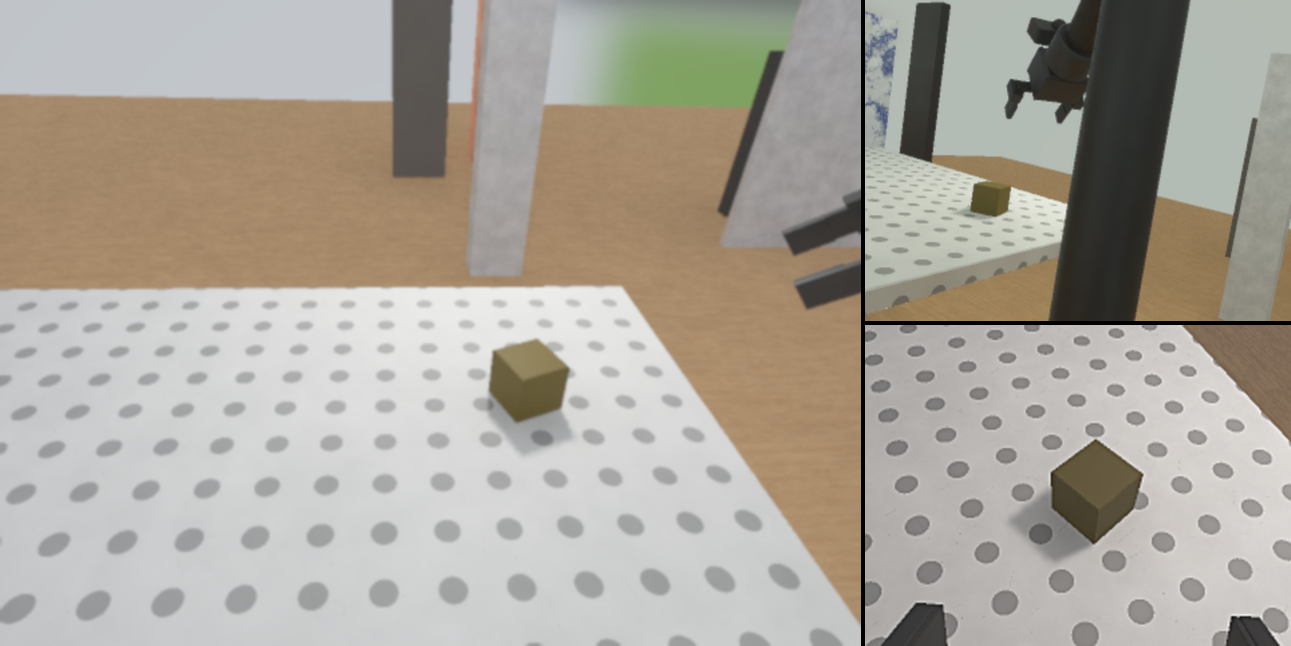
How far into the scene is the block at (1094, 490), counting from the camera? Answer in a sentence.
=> I'd estimate 32.0 centimetres.
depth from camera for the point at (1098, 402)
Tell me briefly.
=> Close to 46.7 centimetres.
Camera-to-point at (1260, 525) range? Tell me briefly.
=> About 37.1 centimetres.
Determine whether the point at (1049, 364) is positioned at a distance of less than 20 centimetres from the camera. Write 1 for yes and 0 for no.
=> 0
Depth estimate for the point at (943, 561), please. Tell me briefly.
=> 33.6 centimetres.
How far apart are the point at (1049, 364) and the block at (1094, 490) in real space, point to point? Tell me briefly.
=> approx 24.6 centimetres
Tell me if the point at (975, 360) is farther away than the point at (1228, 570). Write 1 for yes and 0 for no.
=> 1
